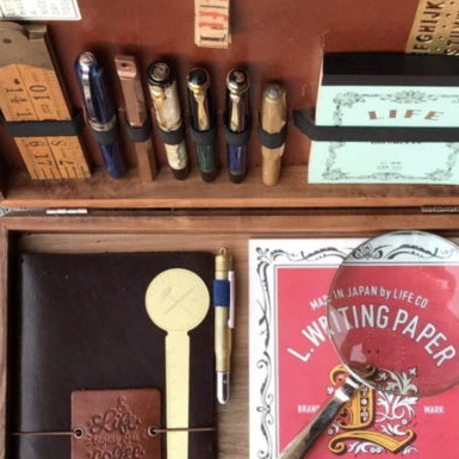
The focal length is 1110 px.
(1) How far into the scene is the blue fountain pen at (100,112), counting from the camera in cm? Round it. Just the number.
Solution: 60
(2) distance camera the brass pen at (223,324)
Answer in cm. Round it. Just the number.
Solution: 68
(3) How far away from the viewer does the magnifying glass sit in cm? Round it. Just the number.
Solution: 67
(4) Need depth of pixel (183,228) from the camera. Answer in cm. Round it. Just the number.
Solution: 68
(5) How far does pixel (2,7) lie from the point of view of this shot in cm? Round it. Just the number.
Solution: 54
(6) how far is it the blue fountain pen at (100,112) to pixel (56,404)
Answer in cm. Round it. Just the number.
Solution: 19
